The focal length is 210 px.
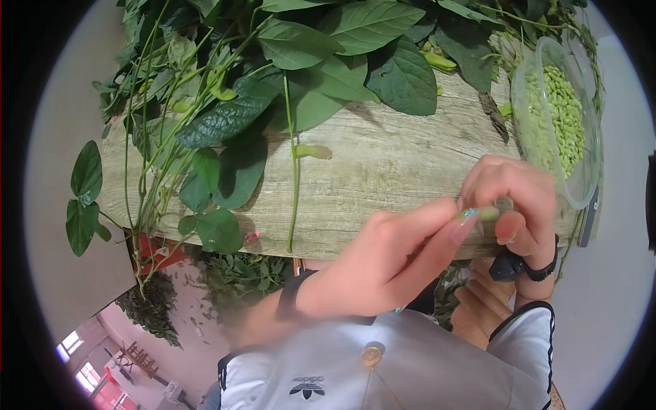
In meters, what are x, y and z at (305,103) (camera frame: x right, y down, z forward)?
(-0.036, -0.099, 0.188)

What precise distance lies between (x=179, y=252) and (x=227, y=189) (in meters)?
1.068

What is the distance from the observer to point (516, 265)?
0.184 metres

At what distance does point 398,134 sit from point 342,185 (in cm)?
7.7

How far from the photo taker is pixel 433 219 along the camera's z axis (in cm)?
11.6

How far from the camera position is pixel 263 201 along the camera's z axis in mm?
208

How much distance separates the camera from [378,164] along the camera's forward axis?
0.662 ft

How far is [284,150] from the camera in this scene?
20.0 centimetres

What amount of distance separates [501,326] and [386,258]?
0.312 m

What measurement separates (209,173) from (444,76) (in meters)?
0.265

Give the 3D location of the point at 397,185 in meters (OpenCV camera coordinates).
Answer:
(0.055, -0.019, 0.205)

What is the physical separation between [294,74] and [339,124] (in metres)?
0.069

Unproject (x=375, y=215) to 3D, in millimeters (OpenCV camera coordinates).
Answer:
(22, 8, 140)

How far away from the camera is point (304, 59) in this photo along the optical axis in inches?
5.83

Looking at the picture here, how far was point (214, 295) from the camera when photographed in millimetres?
1031

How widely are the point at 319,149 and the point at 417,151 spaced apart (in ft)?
0.320

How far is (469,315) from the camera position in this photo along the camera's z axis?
2.482 ft

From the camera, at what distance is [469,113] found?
0.627 ft
